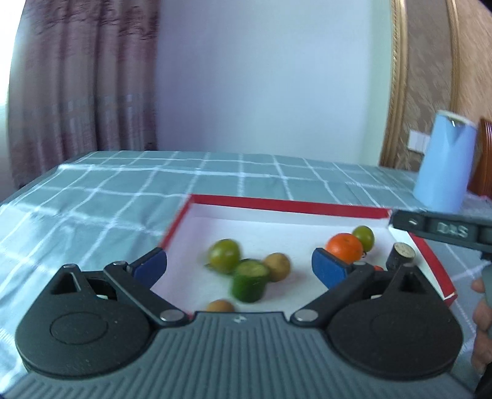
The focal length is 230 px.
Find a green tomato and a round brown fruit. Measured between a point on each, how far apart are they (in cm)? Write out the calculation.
Green tomato: at (224, 254), depth: about 22.0 cm
Round brown fruit: at (277, 262), depth: about 21.5 cm
Offset in the image plane: about 5.2 cm
Depth offset = 22.0 - 21.5 = 0.5 cm
Straight-line distance = sqrt(offset in the image plane^2 + depth offset^2) = sqrt(5.2^2 + 0.5^2) = 5.2 cm
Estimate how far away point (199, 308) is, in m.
0.185
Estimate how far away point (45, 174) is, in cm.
43.6
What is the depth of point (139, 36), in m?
0.938
